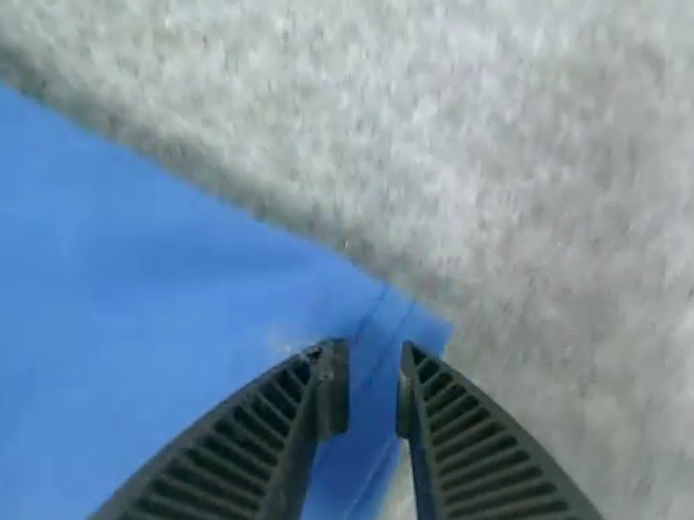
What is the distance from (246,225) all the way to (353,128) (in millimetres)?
42

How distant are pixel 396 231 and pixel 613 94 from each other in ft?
0.27

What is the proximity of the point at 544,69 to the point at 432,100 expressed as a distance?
3.7 cm

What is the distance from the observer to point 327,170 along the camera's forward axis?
0.17m

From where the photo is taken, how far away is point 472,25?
0.18 m

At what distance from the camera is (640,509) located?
0.601ft

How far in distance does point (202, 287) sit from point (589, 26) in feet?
0.45

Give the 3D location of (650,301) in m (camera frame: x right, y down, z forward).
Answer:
(0.093, 0.013, 0.186)

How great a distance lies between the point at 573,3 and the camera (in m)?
0.18

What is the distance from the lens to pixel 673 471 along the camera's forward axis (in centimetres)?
18.6

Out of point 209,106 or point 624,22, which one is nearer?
point 209,106

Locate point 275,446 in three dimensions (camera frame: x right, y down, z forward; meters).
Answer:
(-0.012, 0.031, 0.103)

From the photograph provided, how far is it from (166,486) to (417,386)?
0.05m

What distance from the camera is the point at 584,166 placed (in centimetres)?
18.3

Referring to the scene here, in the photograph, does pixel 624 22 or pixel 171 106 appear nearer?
pixel 171 106

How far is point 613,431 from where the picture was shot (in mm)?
182

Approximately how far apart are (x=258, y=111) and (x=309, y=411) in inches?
3.34

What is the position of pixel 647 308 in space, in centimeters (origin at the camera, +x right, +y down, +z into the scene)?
(9.2, 1.5, 18.6)

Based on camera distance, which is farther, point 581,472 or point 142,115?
point 581,472

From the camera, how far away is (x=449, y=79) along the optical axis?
0.18m

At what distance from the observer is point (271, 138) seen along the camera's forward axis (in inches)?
6.51
